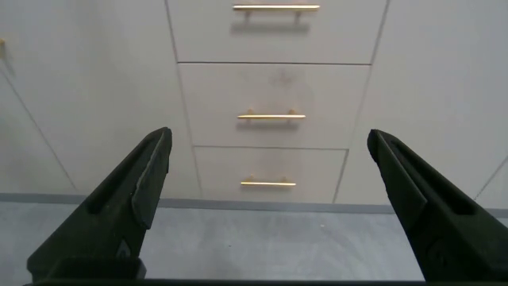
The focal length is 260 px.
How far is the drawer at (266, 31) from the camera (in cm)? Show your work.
Physical span ≈ 40.2 cm
Endpoints: (173, 31), (377, 31)
Apparent span = 377 − 173 = 204 px
Distance = focal length × physical span / apparent span = 260 × 40.2 / 204 = 51.2 cm
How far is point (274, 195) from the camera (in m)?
0.833
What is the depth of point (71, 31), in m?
0.518
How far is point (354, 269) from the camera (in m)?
0.731
